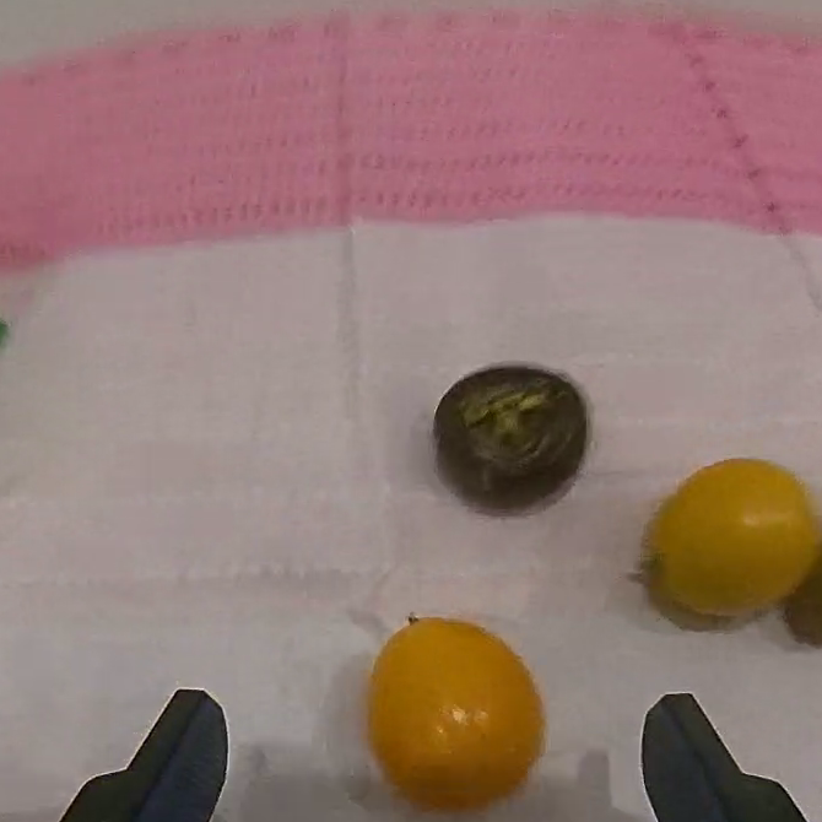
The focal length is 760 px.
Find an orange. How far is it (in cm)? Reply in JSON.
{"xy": [453, 706], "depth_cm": 14.0}
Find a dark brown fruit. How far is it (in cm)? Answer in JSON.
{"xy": [507, 423], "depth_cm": 18.1}
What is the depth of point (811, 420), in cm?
20.5
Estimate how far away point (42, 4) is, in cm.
27.0
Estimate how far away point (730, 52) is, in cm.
29.5
